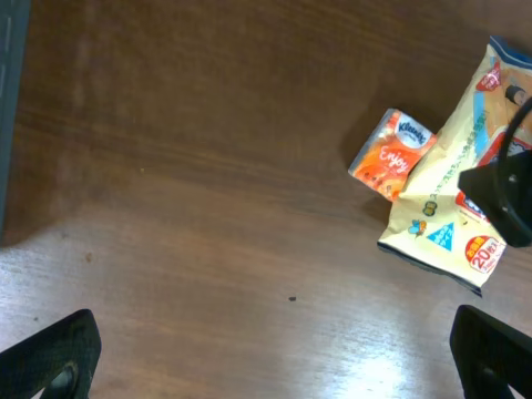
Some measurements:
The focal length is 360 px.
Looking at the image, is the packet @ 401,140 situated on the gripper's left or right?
right
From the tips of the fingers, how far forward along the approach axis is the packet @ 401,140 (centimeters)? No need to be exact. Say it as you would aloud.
twenty-six centimetres
